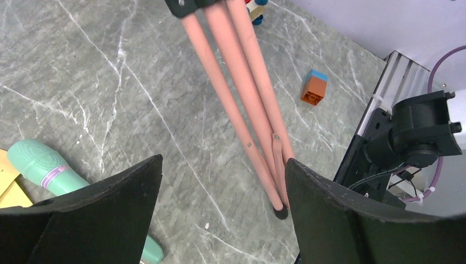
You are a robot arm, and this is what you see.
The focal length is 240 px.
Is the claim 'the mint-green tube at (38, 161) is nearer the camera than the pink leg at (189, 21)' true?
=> no
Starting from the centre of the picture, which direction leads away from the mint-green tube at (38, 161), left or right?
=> right
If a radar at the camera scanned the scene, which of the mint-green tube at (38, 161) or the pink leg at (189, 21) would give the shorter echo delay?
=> the pink leg
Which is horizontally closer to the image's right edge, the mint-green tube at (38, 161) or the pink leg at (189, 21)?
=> the pink leg
